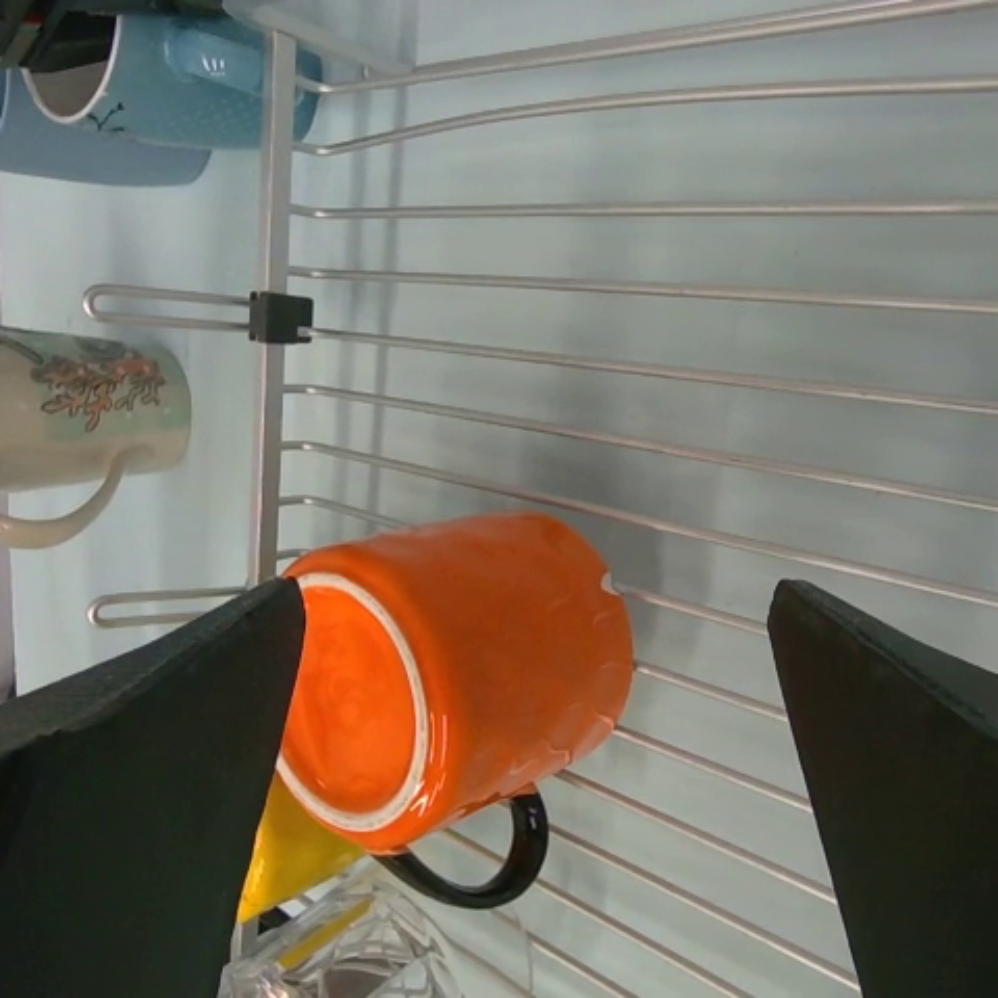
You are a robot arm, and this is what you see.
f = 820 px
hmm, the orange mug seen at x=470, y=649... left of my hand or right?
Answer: Left
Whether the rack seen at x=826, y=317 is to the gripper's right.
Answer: Yes
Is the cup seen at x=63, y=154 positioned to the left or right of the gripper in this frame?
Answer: Left
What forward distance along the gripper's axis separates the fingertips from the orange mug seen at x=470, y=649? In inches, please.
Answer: 0.8 in
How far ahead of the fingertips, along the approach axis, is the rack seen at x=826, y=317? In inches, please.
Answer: 5.0 in
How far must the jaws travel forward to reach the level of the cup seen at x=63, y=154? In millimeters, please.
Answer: 283 mm
